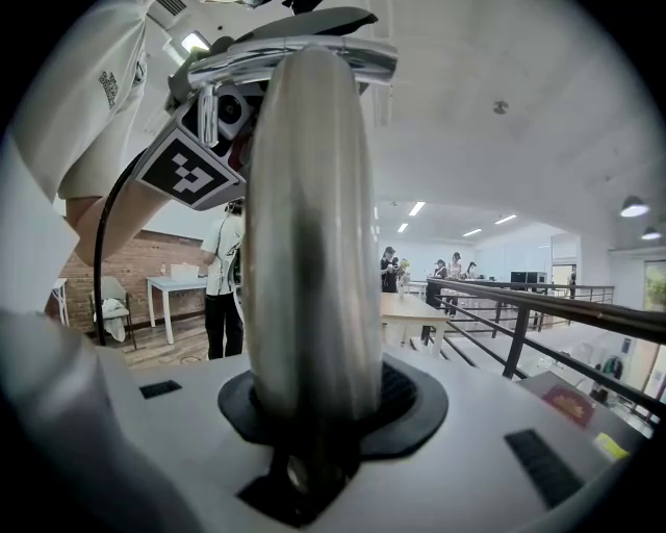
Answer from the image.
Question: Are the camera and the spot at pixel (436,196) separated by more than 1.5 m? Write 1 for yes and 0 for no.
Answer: 1

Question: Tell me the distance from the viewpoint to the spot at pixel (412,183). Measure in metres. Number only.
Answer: 2.09

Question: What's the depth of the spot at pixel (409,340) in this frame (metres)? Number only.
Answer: 2.26

